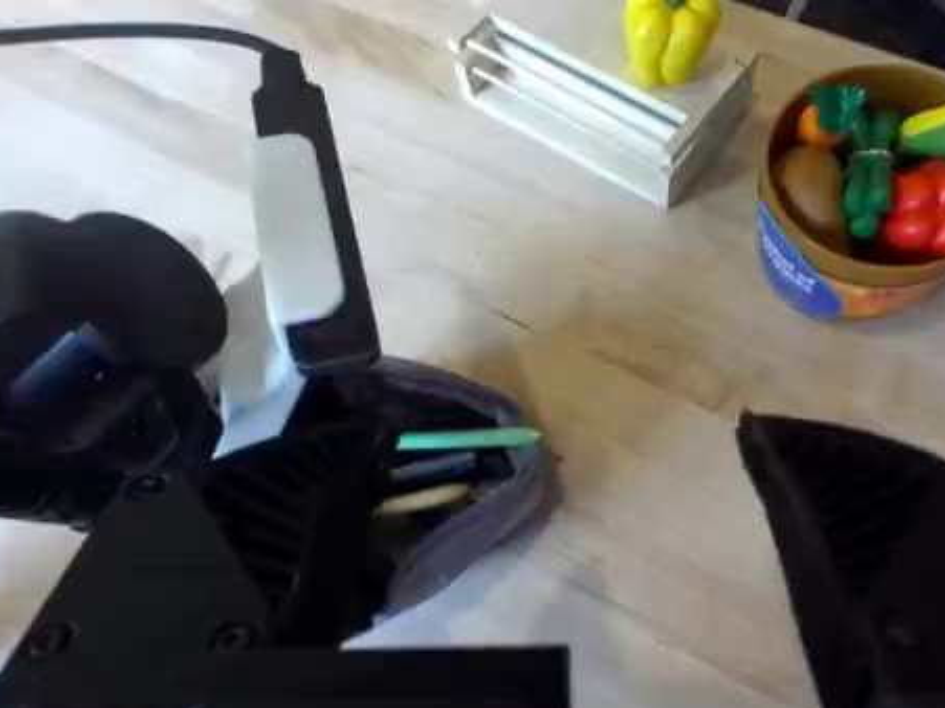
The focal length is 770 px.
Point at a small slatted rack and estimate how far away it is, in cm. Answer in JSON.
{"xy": [594, 105], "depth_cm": 54.0}
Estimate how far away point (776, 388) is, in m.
0.49
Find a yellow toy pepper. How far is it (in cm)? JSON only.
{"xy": [671, 36], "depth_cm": 46.6}
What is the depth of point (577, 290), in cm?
52.6
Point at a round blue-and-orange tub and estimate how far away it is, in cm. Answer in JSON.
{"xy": [801, 273], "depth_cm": 45.0}
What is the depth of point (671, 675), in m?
0.44
